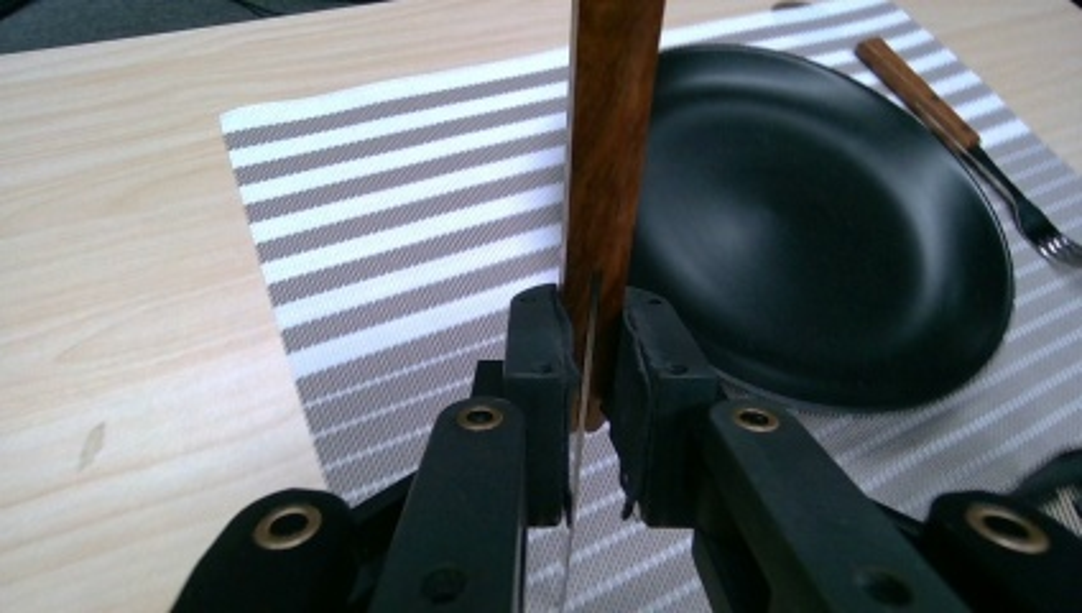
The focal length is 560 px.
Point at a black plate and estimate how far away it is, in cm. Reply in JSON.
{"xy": [820, 249], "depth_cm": 27.1}
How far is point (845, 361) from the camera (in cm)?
23.5
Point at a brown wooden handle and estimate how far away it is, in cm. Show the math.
Location: (891, 75)
Opposite edges: (864, 42), (970, 149)
Size in the image = √((970 - 864)² + (149 - 42)²) = 151 px
True size ≈ 9.6 cm
Depth = focal length × true size / size in the image = 560 × 9.6 / 151 = 35.6 cm
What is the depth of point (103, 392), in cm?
20.3
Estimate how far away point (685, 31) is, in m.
0.35
